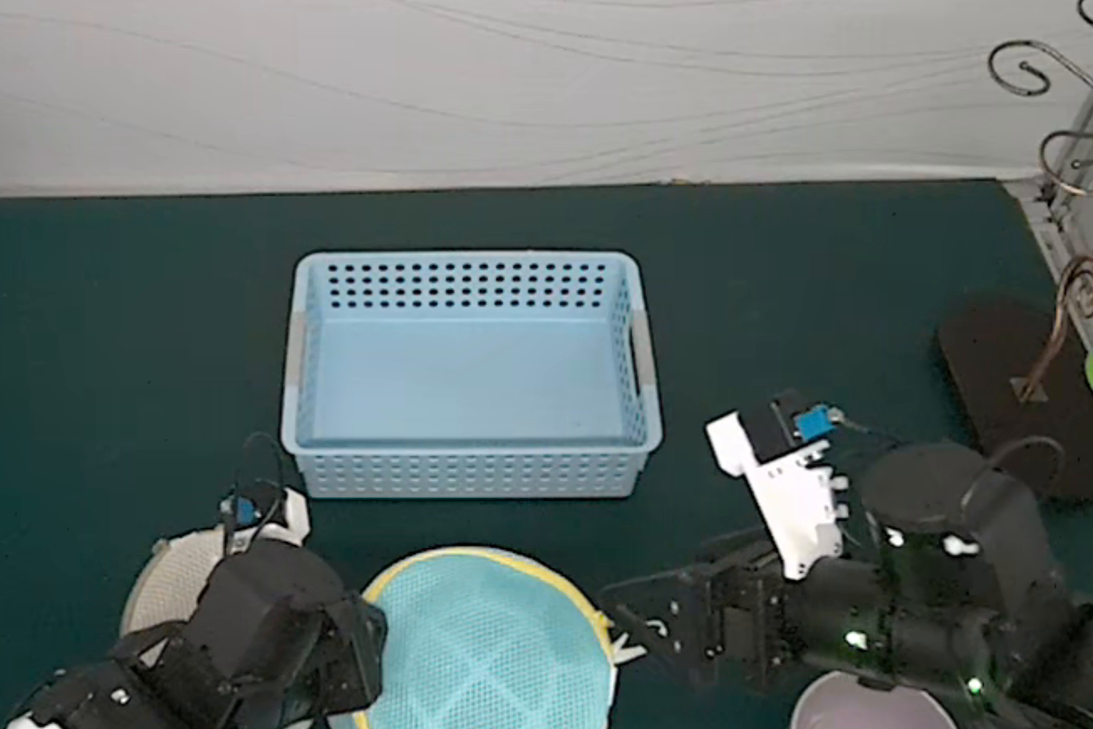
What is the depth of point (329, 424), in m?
1.062
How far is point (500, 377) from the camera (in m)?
1.098
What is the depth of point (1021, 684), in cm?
54.3
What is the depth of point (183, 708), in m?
0.630
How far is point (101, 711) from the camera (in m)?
0.591
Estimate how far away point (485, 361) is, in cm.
110.2
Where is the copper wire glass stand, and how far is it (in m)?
(1085, 173), 1.234 m
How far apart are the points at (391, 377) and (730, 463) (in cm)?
48.4
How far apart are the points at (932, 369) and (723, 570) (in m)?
0.567
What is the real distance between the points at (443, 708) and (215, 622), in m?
0.222
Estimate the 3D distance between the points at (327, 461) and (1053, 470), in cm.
59.8
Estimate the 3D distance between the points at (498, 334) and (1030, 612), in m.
0.614
